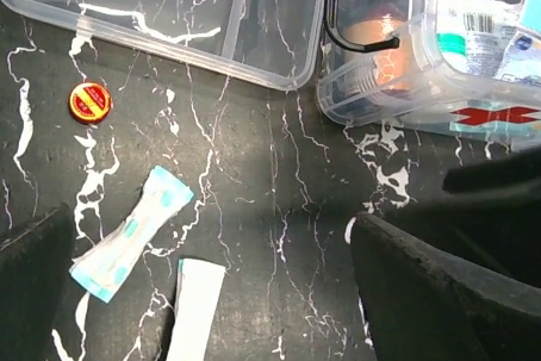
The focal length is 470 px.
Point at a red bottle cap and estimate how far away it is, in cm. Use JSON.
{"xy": [89, 103], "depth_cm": 28.9}
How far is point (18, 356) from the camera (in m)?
0.109
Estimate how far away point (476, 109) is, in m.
0.289
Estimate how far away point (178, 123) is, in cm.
31.1
